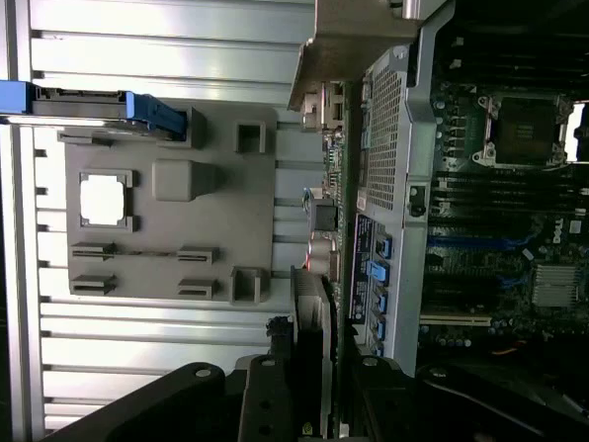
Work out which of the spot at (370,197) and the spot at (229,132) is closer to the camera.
spot at (370,197)
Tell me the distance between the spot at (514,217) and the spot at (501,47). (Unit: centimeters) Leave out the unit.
17.0
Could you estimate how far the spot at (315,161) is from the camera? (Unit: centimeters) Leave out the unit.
41.2
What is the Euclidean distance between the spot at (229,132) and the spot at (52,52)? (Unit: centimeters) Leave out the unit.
20.0
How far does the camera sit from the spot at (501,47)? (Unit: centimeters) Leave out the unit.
38.2
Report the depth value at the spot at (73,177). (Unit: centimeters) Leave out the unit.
40.1
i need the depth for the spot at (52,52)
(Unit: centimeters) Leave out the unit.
39.3
